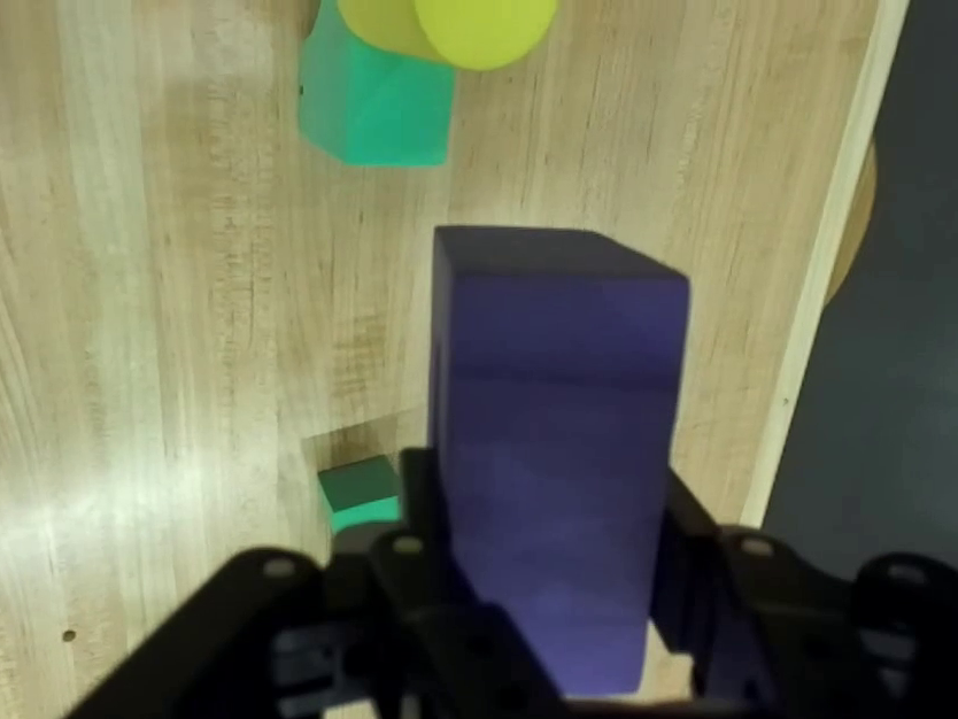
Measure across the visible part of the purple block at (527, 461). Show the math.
Physical size ≈ 3.9 cm
Endpoints: (438, 458), (667, 468)
Size in pixels = √((667 - 438)² + (468 - 458)²) = 229 px
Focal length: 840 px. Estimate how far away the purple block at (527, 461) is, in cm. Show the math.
Depth = focal length × physical size / size in pixels = 840 × 3.9 / 229 = 14.3 cm
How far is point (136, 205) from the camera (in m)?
0.347
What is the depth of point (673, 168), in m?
0.414
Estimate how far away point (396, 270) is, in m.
0.394
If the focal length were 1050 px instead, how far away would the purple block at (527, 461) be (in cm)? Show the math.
Depth = focal length × physical size / size in pixels = 1050 × 3.9 / 229 = 17.9 cm
